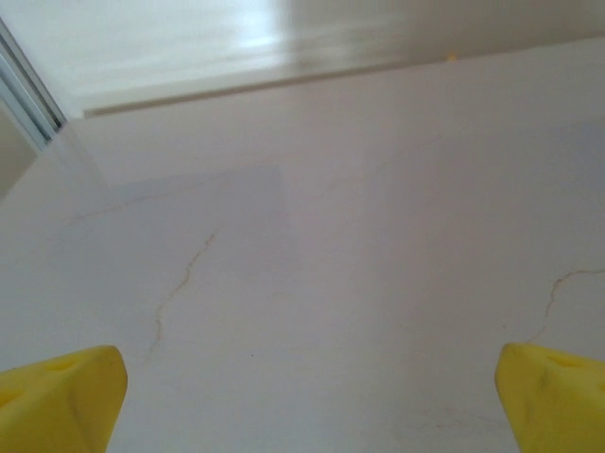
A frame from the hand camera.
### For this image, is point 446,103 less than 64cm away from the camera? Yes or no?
yes

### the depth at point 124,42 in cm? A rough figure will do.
41

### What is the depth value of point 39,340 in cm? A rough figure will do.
22

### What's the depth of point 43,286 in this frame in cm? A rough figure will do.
25

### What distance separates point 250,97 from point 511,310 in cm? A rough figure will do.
34

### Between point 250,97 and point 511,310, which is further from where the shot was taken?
point 250,97

